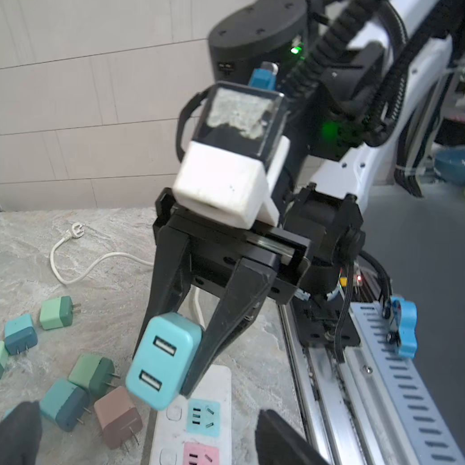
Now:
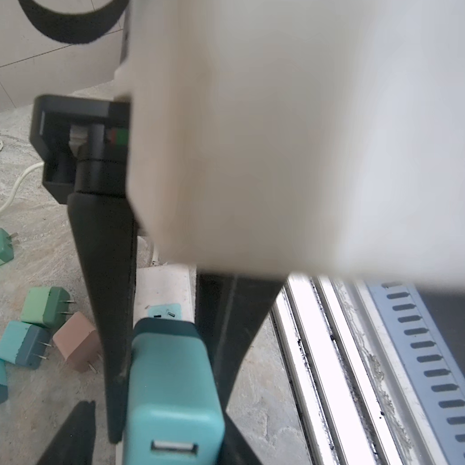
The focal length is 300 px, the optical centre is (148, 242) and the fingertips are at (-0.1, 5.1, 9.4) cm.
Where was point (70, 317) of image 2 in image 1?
[113, 389]
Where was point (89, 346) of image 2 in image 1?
[126, 422]
